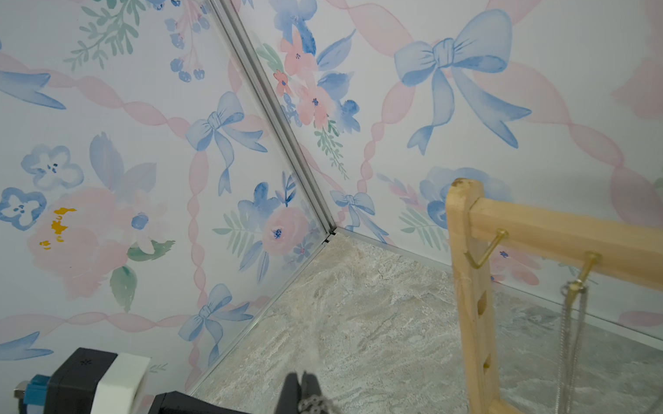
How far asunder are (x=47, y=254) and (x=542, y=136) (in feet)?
2.396

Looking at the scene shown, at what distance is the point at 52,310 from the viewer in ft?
1.500

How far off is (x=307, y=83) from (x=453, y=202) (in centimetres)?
45.9

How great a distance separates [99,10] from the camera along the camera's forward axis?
0.446 meters

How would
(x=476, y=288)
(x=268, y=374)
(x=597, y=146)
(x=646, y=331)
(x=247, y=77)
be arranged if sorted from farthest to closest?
(x=247, y=77), (x=268, y=374), (x=646, y=331), (x=597, y=146), (x=476, y=288)

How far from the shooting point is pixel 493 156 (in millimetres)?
421

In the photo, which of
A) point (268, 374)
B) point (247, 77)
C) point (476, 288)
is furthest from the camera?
point (247, 77)

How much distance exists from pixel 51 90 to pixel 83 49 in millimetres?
77

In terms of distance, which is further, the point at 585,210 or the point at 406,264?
the point at 406,264

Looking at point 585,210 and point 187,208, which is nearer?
point 585,210

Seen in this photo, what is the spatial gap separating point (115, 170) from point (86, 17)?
0.222 meters

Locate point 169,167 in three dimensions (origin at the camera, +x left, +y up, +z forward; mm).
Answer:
(321, 73, 555)

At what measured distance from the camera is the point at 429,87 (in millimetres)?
421

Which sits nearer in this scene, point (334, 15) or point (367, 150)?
point (334, 15)

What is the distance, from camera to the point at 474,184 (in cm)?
19.1

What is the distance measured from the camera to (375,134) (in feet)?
1.771

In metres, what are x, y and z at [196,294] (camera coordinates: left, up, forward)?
(0.311, -0.187, 0.639)

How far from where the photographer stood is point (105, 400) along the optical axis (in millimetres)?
149

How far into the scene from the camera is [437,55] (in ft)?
1.275

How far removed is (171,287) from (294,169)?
1.280 ft

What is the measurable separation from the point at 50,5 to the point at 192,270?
47.2cm

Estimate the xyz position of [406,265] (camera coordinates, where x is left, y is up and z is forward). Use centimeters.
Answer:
(-15.6, -11.8, 64.2)

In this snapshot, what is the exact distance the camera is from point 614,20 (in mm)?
280
